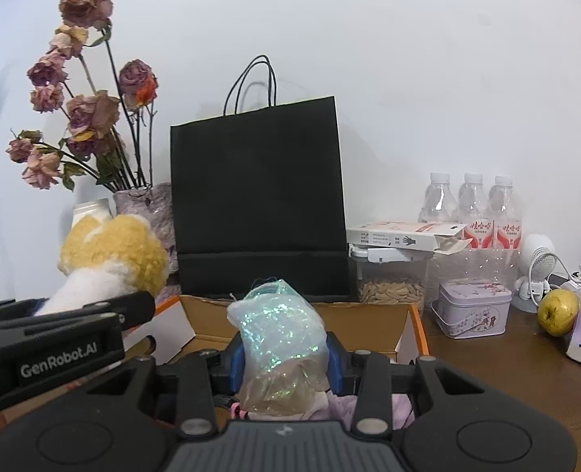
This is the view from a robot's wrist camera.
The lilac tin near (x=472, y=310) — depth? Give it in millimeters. The lilac tin near (x=472, y=310) sits about 340 millimeters away.
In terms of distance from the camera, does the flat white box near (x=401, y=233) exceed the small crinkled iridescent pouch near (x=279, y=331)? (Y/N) Y
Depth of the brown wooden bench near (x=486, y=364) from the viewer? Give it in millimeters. Roughly 280 millimeters.
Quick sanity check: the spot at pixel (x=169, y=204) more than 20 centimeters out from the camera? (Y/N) Y
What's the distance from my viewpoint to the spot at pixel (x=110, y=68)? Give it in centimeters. Maybe 51.4 centimeters.
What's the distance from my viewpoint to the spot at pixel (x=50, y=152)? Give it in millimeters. 350 millimeters, roughly.
